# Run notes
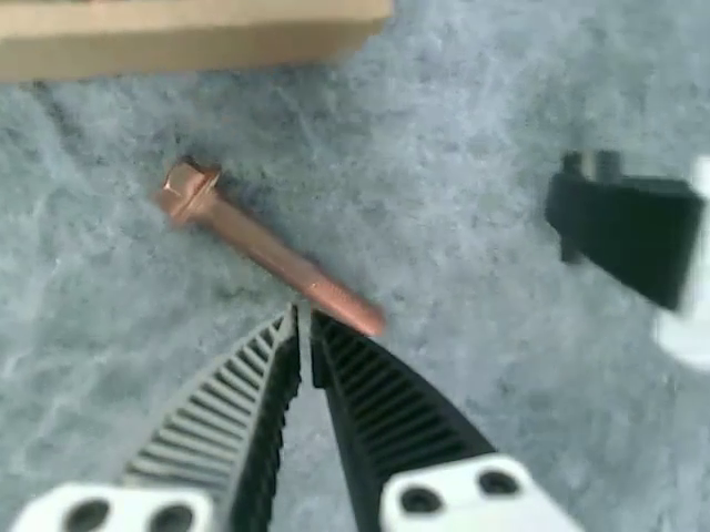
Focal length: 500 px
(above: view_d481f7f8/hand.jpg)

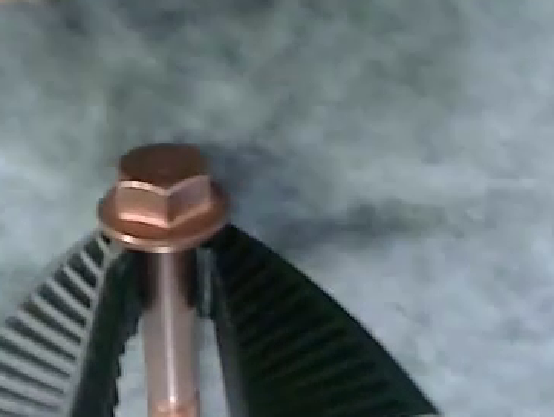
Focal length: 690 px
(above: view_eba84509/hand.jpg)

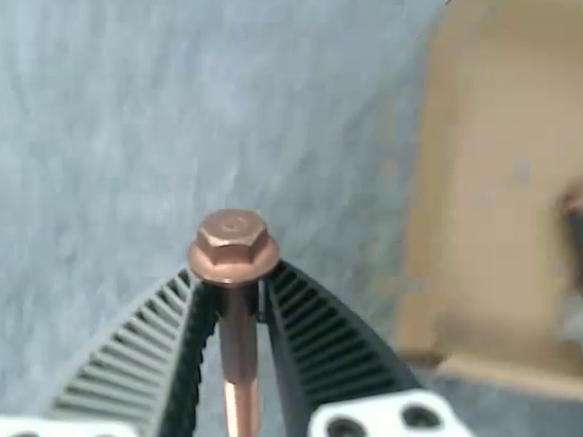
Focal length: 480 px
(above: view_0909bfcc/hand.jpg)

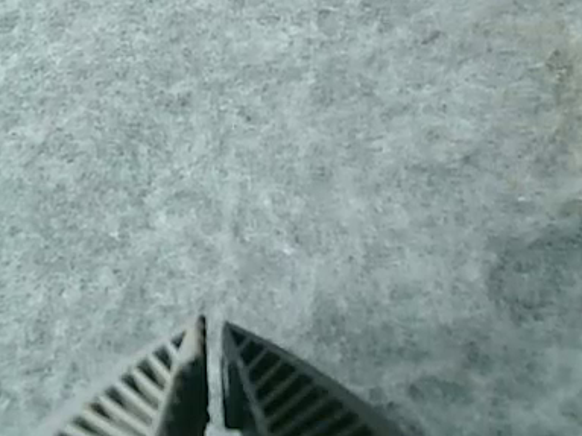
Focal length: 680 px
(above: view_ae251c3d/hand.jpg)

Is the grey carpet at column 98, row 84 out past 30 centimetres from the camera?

No

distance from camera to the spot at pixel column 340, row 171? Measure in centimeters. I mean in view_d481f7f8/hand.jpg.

17.1

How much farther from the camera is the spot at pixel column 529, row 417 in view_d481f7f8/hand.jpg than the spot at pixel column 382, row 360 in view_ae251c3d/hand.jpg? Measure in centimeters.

5.1

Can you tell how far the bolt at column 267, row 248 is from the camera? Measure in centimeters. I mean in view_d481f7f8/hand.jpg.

15.6

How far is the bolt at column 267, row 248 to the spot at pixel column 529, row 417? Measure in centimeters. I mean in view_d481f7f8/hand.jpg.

12.8

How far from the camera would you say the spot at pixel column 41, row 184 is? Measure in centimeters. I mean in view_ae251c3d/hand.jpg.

17.8

